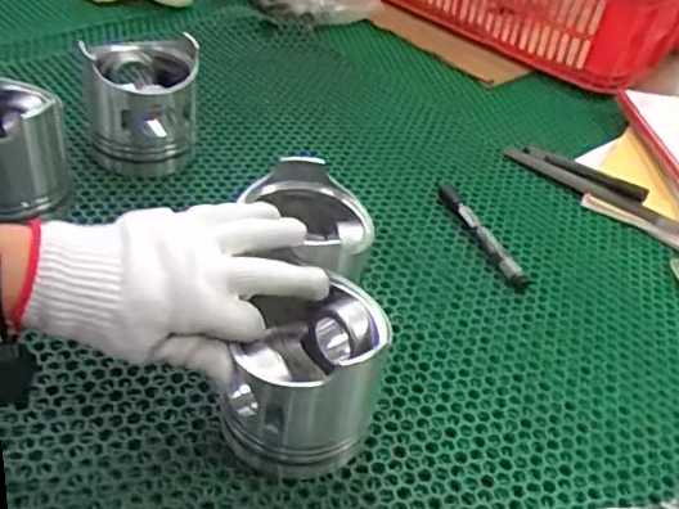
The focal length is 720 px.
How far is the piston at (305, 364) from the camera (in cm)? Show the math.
Opposite edges: (330, 274), (330, 472)
Physical span across the view ≈ 12.7 cm
Apparent span = 472 − 274 = 198 px
Depth = focal length × physical span / apparent span = 720 × 12.7 / 198 = 46.2 cm
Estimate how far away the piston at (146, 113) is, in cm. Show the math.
Opposite edges: (141, 41), (141, 177)
Physical span across the view ≈ 12.9 cm
Apparent span = 177 − 41 = 136 px
Depth = focal length × physical span / apparent span = 720 × 12.9 / 136 = 68.3 cm
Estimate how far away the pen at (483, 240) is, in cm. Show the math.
Opposite edges: (441, 185), (525, 287)
Physical span across the view ≈ 12.4 cm
Apparent span = √((525 − 441)² + (287 − 185)²) = 132 px
Depth = focal length × physical span / apparent span = 720 × 12.4 / 132 = 67.6 cm
